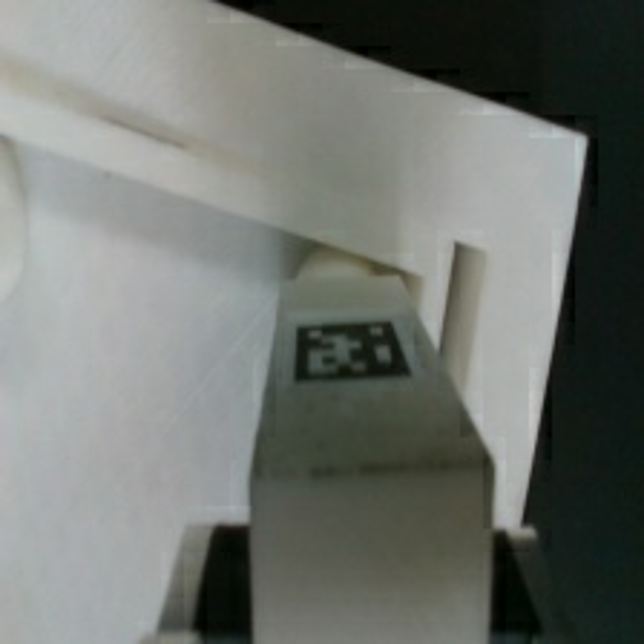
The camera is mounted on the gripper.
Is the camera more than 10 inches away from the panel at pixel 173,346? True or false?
false
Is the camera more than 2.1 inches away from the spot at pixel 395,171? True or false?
true
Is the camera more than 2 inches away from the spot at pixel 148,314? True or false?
true
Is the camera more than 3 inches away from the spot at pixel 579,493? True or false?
true
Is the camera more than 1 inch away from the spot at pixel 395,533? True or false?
true
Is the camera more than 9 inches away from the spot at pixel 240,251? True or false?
false
